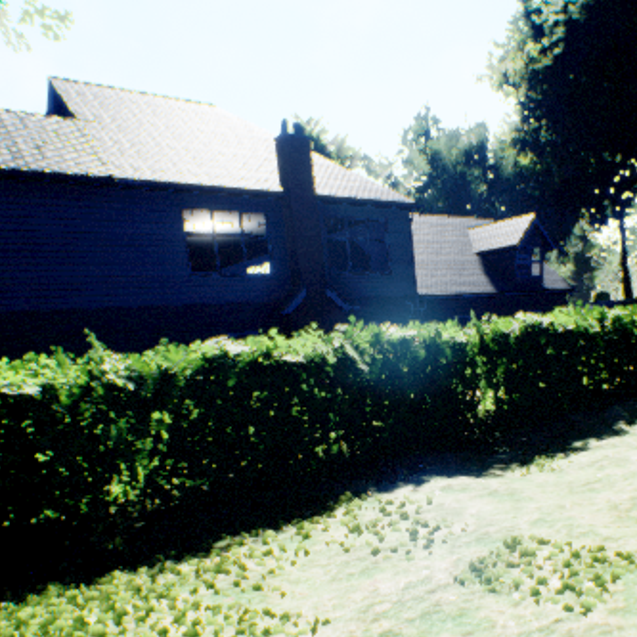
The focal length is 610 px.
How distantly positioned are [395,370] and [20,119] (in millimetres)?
14365

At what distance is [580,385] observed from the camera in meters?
15.4

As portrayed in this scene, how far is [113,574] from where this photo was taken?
676 centimetres

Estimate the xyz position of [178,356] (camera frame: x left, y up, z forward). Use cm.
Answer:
(193, -63, 928)

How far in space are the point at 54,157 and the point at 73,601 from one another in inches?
592

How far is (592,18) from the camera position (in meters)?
42.3

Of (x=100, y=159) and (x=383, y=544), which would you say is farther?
(x=100, y=159)

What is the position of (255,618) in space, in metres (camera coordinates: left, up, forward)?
(0.55, -2.62, 5.11)

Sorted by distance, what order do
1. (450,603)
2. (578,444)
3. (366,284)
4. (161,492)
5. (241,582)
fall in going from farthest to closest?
(366,284) → (578,444) → (161,492) → (241,582) → (450,603)

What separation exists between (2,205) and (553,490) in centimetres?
1535

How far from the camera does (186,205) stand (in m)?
20.0

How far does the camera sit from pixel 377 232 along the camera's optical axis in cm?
2617

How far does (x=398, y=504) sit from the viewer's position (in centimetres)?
796

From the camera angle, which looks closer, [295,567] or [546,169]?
[295,567]

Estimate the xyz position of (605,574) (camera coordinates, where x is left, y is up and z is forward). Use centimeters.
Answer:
(-256, -228, 485)

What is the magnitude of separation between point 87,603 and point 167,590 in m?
0.76

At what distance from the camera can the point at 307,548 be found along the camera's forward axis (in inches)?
265

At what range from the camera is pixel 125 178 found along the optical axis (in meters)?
18.9

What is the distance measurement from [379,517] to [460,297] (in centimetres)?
1904

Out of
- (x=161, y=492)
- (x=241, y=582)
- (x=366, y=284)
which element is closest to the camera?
(x=241, y=582)

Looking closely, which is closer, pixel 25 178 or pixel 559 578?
pixel 559 578

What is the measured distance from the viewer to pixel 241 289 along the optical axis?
20670 mm

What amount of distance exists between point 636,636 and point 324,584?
290 centimetres
